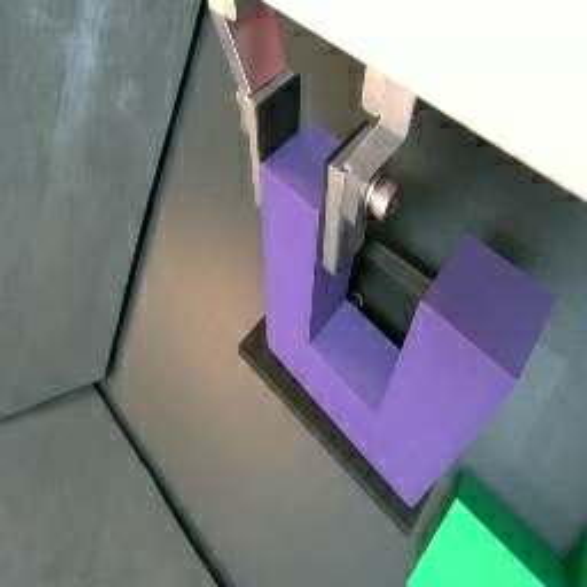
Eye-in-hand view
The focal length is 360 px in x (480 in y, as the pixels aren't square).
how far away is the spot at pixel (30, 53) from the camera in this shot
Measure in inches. 10.5 inches.
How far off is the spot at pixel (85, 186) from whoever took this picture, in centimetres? 29.6 centimetres.
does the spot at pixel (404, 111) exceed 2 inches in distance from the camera Yep.
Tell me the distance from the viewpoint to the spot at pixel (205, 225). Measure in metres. 0.282 metres.
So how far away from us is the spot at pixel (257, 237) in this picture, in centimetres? 25.6 centimetres.
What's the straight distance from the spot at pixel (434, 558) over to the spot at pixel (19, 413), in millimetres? 381 millimetres.
